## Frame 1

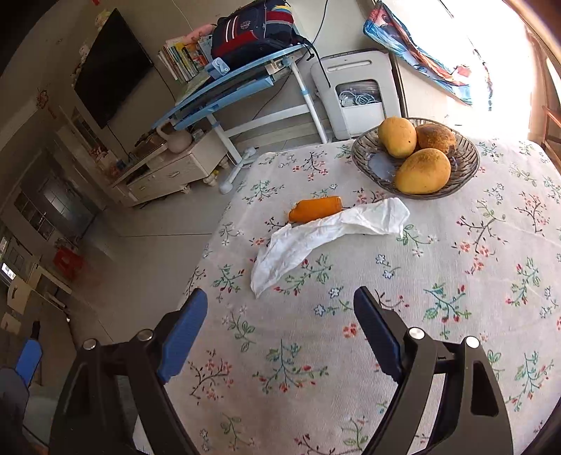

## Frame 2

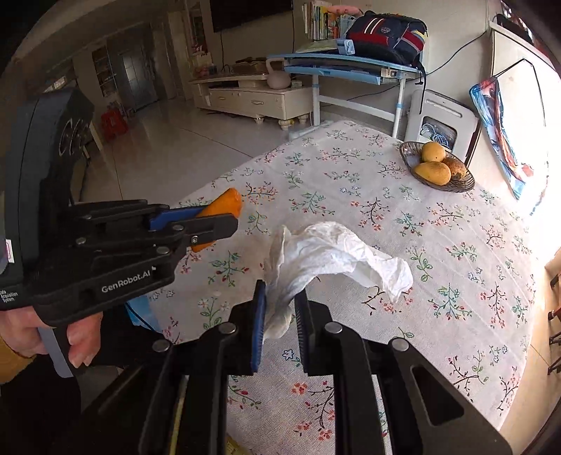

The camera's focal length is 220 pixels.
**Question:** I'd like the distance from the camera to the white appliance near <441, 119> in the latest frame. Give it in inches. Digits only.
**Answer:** 27

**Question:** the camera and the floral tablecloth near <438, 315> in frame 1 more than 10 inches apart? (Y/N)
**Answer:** N

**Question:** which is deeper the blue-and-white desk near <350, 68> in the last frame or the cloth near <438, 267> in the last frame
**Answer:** blue-and-white desk

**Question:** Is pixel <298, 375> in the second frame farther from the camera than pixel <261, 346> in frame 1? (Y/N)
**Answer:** N

